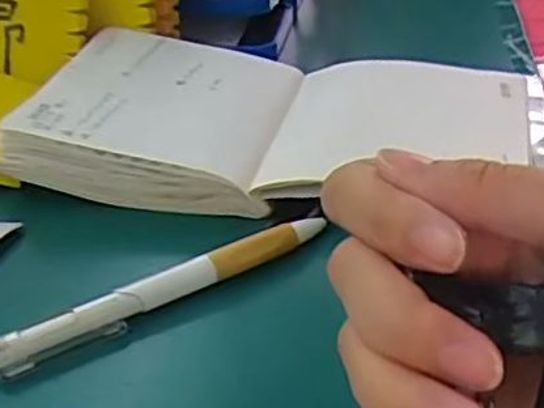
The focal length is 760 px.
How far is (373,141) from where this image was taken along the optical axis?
0.378 metres

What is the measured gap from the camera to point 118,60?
40.4cm

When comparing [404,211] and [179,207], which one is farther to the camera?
[179,207]

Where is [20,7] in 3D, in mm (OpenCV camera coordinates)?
(-139, -109, 421)

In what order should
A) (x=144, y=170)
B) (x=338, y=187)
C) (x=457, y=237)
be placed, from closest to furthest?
1. (x=457, y=237)
2. (x=338, y=187)
3. (x=144, y=170)

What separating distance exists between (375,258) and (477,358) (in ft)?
0.111

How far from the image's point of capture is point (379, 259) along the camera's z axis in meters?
0.181

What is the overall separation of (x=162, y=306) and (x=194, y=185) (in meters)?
0.067

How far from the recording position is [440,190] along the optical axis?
0.590 feet

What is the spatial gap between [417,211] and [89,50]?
0.943ft

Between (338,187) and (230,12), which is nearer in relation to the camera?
(338,187)

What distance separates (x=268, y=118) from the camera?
38.2 cm

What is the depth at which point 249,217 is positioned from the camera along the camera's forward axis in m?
0.333

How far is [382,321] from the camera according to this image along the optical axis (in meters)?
0.170

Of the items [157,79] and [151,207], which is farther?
[157,79]

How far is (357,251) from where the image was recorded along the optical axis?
0.607 feet

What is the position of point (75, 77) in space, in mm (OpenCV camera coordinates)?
(-99, -64, 384)

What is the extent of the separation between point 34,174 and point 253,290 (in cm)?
12.1

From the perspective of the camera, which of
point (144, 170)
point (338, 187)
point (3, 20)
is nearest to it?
point (338, 187)

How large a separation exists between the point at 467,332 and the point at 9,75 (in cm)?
33.7

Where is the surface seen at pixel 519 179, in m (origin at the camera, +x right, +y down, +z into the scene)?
(0.058, -0.006, 0.175)

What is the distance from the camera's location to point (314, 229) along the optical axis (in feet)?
1.023

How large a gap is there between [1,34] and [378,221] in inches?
12.53
